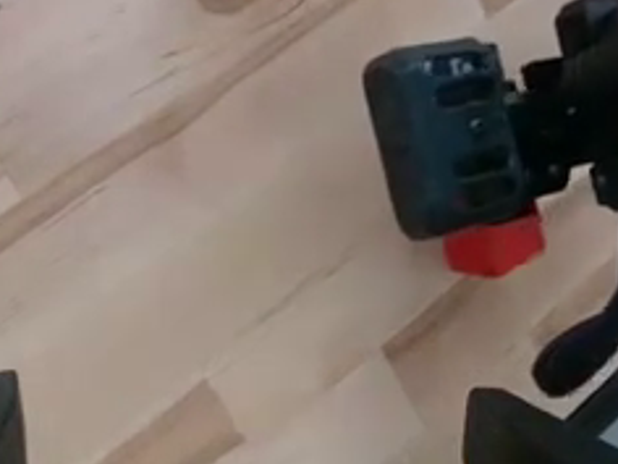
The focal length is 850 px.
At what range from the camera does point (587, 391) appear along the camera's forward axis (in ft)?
1.360

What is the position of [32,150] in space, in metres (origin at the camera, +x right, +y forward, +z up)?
(-0.094, 0.283, 0.027)

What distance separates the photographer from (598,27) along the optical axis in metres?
0.272

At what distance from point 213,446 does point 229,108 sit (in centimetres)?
12.8

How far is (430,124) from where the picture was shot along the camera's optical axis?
268 mm

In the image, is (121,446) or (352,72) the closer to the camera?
(121,446)

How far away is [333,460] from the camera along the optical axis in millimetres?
347

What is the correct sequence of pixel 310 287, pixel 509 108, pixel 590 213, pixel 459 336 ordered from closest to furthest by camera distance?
pixel 509 108 → pixel 310 287 → pixel 459 336 → pixel 590 213

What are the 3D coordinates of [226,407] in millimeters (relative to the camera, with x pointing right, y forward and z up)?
(-32, 322, -68)

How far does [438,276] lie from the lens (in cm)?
36.8

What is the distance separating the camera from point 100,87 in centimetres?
29.3

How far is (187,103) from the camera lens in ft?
1.013

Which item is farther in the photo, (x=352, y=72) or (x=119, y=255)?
(x=352, y=72)

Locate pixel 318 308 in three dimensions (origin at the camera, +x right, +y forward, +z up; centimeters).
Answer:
(0.3, 34.0, -3.1)

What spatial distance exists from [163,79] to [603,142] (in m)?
0.149

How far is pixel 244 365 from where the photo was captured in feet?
1.066

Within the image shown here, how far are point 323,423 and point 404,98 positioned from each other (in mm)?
144

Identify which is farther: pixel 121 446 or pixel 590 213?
pixel 590 213

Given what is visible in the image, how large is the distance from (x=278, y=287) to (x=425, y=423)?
0.096 m

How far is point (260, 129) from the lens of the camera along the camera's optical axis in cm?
32.3

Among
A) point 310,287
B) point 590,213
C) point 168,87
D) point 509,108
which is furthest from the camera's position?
point 590,213

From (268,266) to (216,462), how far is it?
7.8 cm

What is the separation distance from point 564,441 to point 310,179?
0.251 meters
